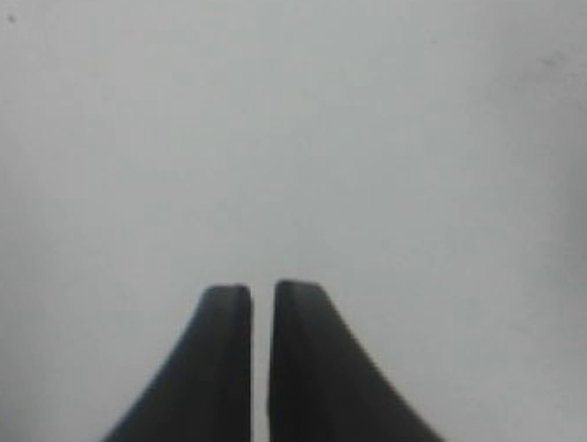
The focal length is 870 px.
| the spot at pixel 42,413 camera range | 288 mm |
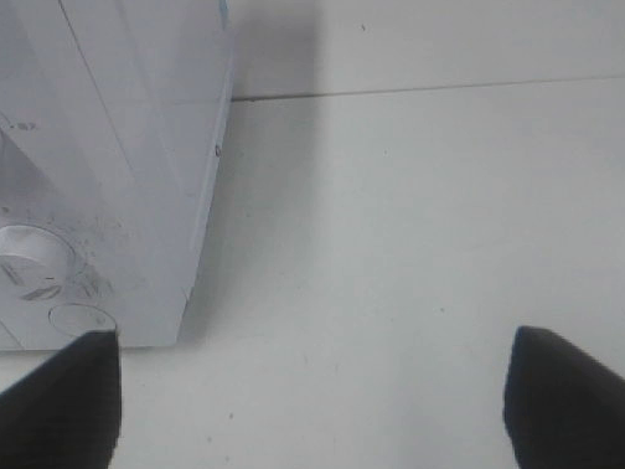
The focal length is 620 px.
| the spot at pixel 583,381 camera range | 95 mm |
